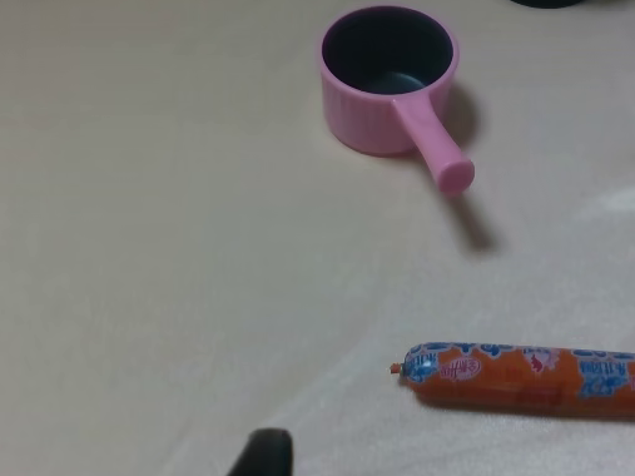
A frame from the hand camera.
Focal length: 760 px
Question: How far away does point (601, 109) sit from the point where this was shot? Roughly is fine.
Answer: 50 cm.

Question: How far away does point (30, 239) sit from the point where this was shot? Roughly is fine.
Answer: 46 cm.

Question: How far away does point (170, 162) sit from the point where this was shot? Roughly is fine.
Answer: 49 cm.

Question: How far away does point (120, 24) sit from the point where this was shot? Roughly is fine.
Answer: 57 cm.

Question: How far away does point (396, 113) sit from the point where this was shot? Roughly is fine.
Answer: 44 cm.

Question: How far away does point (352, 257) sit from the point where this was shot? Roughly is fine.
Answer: 44 cm.

